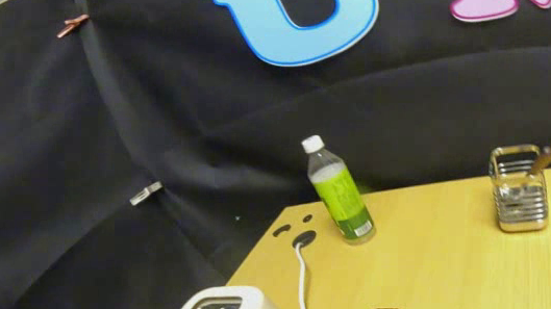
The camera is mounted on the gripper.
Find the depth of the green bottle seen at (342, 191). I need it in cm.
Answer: Close to 53.2 cm.
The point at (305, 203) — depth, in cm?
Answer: Depth: 89.3 cm.
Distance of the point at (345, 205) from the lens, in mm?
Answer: Roughly 536 mm.
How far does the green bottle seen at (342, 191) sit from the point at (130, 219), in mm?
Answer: 655 mm
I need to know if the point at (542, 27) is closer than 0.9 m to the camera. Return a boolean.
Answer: true
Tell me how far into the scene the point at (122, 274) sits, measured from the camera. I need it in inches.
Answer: I'd say 32.3 in.
